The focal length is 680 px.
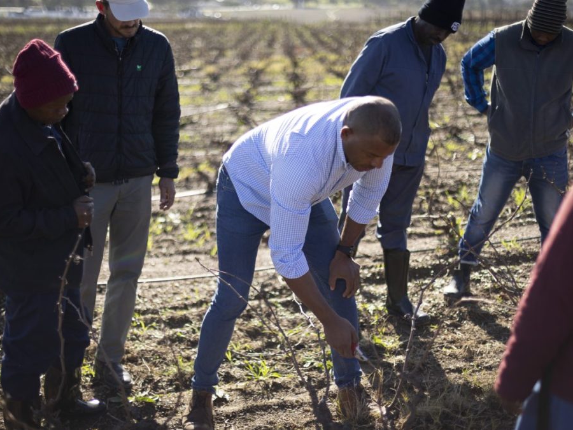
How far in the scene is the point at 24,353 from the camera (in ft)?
8.75

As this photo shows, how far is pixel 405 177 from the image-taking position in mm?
3911

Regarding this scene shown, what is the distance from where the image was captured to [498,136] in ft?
12.9

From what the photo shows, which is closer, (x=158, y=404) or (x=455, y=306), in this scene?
(x=158, y=404)

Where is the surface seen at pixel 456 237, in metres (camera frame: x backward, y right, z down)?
(-5.24, 1.31, 0.18)

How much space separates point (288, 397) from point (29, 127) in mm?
1777

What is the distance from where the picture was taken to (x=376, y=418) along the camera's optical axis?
305cm

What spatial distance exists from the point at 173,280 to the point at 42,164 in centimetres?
228

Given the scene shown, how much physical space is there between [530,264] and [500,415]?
194 cm

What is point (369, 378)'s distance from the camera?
348 cm

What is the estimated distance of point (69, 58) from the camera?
3064mm

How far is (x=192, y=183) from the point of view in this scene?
7.08 meters

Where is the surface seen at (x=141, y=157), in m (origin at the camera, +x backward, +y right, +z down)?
(-3.26, -0.70, -0.28)

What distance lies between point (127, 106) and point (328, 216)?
1.11 meters

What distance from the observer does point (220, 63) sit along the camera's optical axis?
1995cm

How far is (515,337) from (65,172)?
6.00 ft

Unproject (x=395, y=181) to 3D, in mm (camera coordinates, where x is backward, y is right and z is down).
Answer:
(-3912, 629, -191)

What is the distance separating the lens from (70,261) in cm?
263

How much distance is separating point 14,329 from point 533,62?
9.73 feet

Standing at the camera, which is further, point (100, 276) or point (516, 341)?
point (100, 276)

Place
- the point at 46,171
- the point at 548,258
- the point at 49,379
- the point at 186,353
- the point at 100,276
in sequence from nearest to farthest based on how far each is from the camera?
the point at 548,258 < the point at 46,171 < the point at 49,379 < the point at 186,353 < the point at 100,276

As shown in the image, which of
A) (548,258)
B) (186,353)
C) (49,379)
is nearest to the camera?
(548,258)

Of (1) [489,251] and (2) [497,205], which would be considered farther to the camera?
(1) [489,251]
